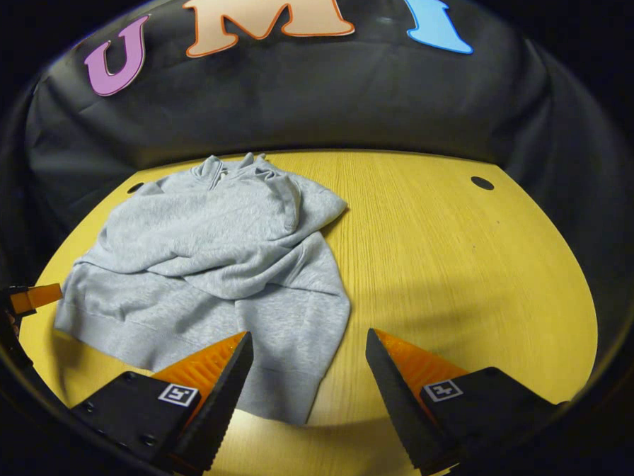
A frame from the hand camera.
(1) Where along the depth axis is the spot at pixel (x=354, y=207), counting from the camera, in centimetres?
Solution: Roughly 33.5cm.
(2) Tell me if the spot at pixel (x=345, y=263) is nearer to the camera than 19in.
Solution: yes
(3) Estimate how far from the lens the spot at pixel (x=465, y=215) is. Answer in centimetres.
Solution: The camera is 31.0cm from the spot at pixel (x=465, y=215).
